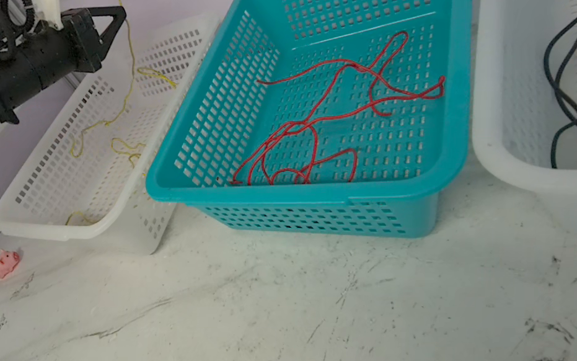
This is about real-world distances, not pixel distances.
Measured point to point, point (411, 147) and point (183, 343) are 10.8 inches apart.
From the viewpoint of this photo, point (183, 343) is 15.5 inches away.
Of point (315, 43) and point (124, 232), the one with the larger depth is point (315, 43).
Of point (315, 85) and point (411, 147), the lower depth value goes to point (411, 147).
